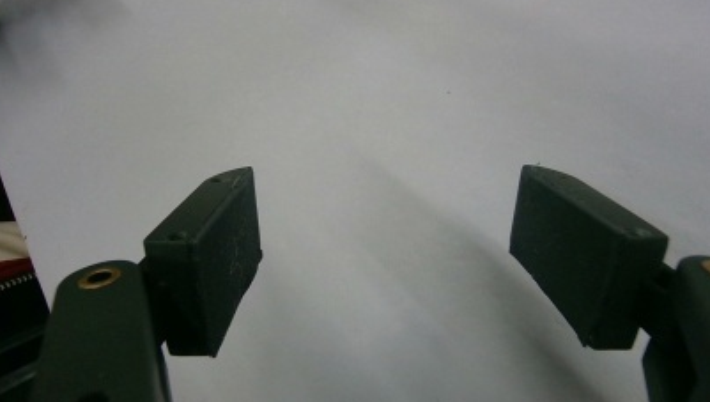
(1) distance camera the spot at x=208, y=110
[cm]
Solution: 20.1
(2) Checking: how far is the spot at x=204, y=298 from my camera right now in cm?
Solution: 7.3
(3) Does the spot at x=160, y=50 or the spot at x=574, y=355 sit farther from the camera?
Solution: spot at x=160, y=50
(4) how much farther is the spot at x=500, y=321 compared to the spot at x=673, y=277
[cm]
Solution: 4.8
